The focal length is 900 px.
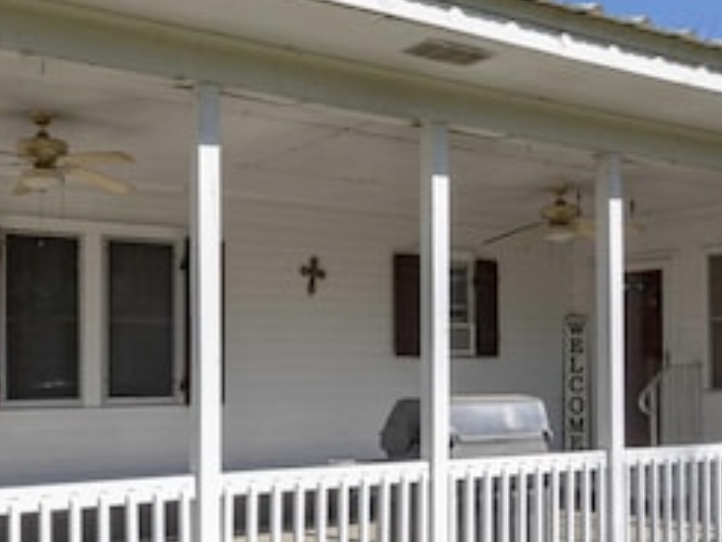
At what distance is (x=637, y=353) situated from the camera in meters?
8.81

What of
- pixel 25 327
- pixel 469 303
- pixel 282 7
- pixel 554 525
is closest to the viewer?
pixel 282 7

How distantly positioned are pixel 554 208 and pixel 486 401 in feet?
7.47

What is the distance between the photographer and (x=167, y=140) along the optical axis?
5.31 m

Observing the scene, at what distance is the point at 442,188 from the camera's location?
4.06 m

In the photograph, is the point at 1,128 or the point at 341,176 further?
the point at 341,176

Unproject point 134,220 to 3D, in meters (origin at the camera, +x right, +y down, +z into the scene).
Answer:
(-1.65, -0.37, 6.38)

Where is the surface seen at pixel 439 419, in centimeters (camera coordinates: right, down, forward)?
(31, 64, 400)

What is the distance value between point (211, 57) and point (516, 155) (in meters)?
2.33

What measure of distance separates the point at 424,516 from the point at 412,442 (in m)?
0.90

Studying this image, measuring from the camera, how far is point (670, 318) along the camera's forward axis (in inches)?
335

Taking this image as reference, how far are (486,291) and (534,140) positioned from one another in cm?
408

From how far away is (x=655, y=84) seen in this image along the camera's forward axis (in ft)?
14.2

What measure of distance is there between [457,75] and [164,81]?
1.33 metres

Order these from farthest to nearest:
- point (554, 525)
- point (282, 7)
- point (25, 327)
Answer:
point (25, 327) > point (554, 525) > point (282, 7)

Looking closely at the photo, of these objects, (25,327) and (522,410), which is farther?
(25,327)

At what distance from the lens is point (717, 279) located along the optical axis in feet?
27.1

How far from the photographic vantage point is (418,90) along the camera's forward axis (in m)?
4.07

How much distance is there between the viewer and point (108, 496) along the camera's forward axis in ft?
10.1

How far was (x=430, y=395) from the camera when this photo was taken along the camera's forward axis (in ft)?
13.1

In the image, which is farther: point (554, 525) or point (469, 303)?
point (469, 303)

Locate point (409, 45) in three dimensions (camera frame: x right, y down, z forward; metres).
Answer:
(0.16, -0.87, 3.67)

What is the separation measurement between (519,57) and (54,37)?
1862 millimetres
